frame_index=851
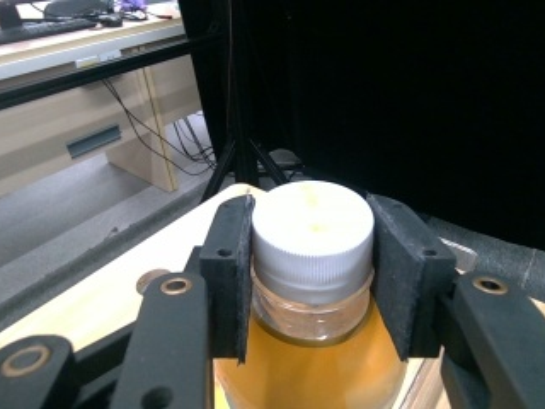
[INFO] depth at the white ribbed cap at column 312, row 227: 9 centimeters
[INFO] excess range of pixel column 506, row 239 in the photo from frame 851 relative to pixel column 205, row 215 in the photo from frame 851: 58 centimeters
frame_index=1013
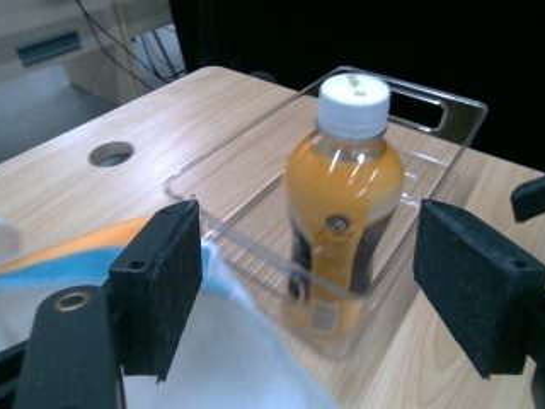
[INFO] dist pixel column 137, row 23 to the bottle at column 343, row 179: 162 centimeters
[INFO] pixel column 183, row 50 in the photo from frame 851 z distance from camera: 125 centimeters
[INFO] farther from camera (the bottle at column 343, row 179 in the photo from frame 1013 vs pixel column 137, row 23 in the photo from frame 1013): pixel column 137, row 23 in the photo from frame 1013
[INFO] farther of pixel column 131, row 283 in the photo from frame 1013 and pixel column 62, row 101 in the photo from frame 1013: pixel column 62, row 101 in the photo from frame 1013
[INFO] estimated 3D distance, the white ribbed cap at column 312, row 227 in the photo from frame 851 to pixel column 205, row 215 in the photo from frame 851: 54 centimeters
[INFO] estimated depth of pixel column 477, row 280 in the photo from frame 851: 7 centimeters
